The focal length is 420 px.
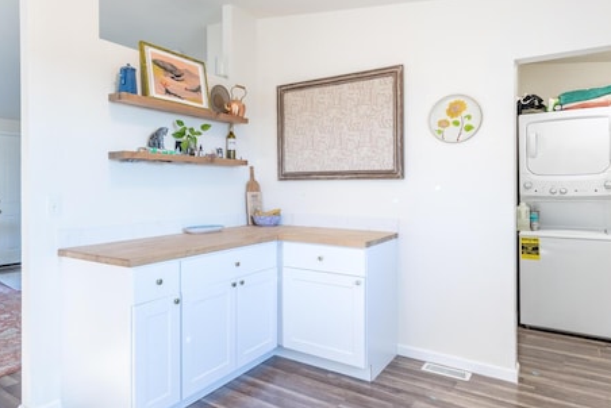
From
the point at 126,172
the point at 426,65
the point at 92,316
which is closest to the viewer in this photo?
the point at 92,316

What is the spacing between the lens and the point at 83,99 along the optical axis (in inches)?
87.0

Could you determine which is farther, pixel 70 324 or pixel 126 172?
pixel 126 172

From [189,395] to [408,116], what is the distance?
223 cm

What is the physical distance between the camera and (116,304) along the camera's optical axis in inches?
74.5

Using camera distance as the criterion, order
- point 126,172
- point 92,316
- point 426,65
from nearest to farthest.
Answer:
point 92,316
point 126,172
point 426,65

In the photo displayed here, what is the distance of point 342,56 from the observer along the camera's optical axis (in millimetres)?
3204

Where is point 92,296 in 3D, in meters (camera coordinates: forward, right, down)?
(1.99, -1.05, 0.45)

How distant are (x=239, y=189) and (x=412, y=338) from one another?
1704 millimetres

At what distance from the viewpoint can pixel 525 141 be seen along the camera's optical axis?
393 cm

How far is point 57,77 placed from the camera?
2.07 m

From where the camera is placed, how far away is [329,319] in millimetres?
2733

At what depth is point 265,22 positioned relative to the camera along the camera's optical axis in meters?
3.48

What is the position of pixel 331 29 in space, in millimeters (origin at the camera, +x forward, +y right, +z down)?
(3229, 192, -1345)

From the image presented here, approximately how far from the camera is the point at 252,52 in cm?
346

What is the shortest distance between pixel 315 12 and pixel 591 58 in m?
2.74

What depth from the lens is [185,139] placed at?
2771mm

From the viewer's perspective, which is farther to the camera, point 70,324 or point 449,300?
point 449,300

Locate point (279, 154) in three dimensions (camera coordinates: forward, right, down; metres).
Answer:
(3.46, -0.23, -0.41)

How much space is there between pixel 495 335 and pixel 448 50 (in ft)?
6.12

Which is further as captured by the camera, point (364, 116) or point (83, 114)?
point (364, 116)

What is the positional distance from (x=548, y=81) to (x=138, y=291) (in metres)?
4.40

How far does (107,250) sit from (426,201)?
2.06m
